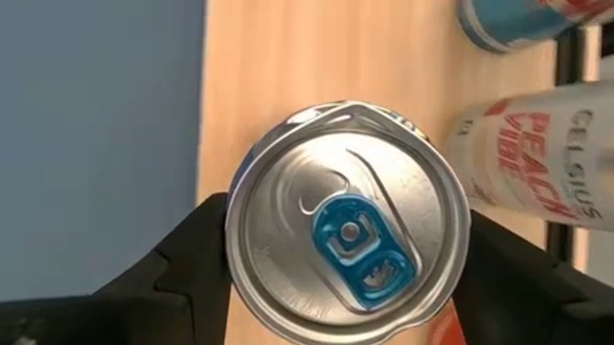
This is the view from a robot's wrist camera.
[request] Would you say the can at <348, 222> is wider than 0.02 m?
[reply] Yes.
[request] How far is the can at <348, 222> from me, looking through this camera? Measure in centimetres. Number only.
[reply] 8.8
